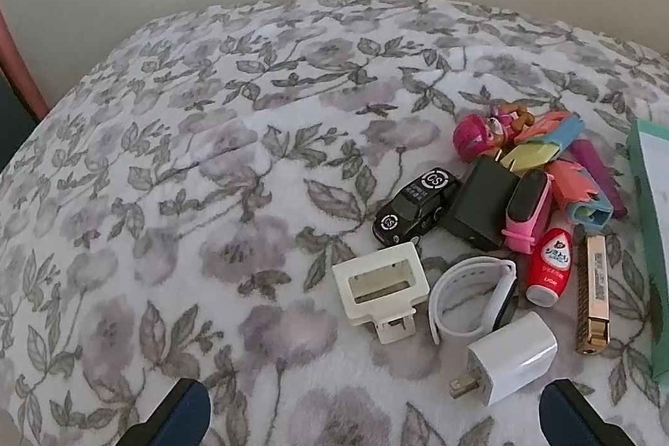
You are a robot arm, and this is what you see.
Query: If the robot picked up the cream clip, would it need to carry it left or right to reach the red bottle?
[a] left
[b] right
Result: b
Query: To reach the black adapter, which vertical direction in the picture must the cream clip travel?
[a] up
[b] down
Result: a
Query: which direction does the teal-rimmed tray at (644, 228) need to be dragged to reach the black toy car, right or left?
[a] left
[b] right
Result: a
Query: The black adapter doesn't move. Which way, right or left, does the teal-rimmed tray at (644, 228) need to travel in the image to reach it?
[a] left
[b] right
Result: a
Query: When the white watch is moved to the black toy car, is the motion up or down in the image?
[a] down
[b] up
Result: b
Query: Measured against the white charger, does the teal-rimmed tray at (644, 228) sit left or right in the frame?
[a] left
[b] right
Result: b
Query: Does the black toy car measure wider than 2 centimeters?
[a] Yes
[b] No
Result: a
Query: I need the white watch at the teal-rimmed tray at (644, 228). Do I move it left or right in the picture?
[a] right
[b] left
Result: a
